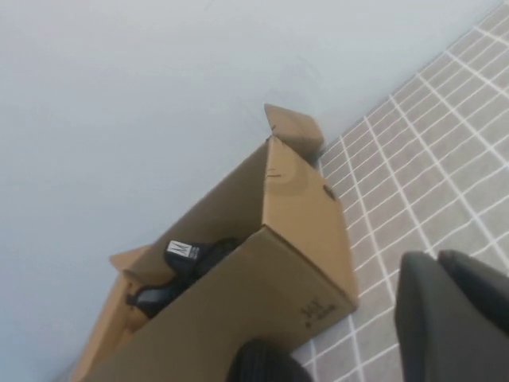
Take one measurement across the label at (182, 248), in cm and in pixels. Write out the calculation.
Physical size ≈ 3.0 cm
Endpoints: (168, 245), (191, 251)
Size in the image = √((191 − 168)² + (251 − 245)²) = 24 px
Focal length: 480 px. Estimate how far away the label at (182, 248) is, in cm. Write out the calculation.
Distance = focal length × physical size ÷ size in the image = 480 × 3.0 ÷ 24 = 60.0 cm
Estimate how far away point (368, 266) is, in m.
0.482
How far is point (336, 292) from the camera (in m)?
0.441
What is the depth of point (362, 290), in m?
0.463
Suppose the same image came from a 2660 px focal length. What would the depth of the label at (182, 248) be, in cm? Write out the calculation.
Distance = focal length × physical size ÷ size in the image = 2660 × 3.0 ÷ 24 = 332.5 cm
